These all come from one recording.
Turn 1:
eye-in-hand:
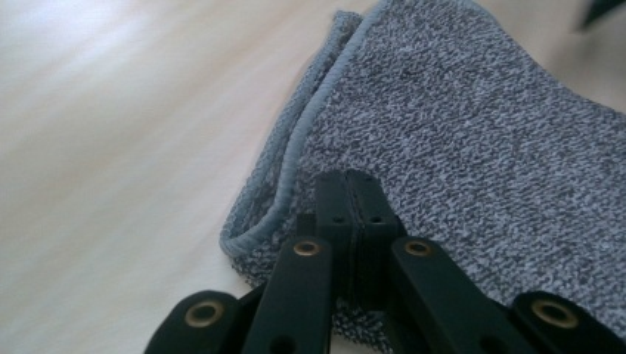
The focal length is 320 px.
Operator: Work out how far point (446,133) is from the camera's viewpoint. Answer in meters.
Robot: 0.125 metres
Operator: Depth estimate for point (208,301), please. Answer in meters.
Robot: 0.060 metres
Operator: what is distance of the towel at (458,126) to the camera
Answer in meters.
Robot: 0.128 metres
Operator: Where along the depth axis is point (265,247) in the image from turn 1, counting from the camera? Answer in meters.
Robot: 0.090 metres
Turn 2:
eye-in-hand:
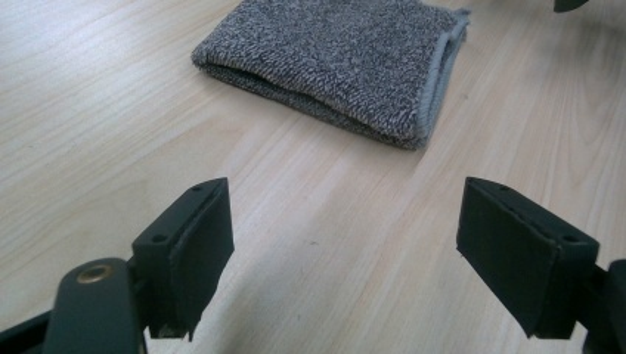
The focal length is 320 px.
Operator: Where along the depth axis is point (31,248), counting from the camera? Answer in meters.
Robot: 0.127 metres
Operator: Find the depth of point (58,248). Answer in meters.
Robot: 0.128 metres
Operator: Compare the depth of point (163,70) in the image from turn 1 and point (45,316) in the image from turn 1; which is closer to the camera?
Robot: Point (45,316) in the image from turn 1
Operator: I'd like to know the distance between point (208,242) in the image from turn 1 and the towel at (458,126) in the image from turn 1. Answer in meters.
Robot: 0.104 metres
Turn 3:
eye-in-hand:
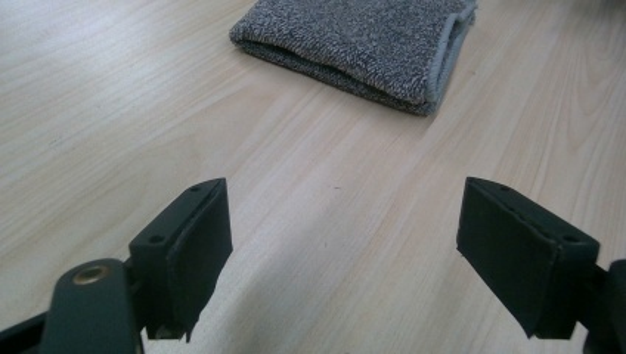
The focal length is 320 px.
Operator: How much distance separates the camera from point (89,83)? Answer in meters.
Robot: 0.186 metres
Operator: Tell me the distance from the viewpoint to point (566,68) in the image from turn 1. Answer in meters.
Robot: 0.174 metres
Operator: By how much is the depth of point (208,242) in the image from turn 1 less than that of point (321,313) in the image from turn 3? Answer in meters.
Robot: 0.029 metres
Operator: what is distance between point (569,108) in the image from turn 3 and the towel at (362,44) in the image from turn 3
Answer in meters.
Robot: 0.161 metres
